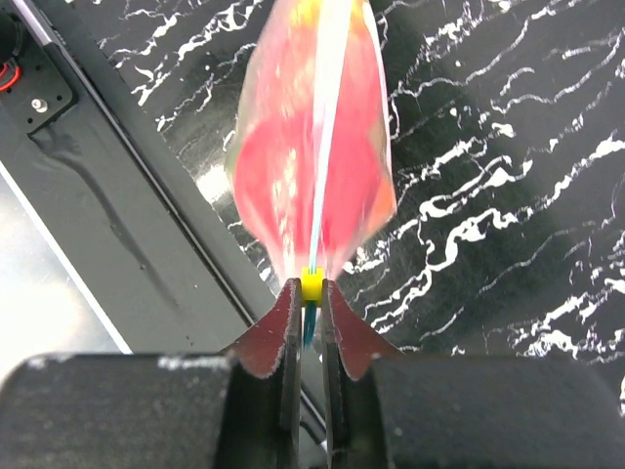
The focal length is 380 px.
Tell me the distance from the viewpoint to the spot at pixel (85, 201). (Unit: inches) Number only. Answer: 15.9
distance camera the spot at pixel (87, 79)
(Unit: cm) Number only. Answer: 40.9
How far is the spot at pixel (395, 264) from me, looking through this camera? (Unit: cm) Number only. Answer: 38.7
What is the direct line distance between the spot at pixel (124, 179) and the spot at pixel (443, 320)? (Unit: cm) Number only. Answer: 36.3
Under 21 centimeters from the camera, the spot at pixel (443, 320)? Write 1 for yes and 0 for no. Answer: 0
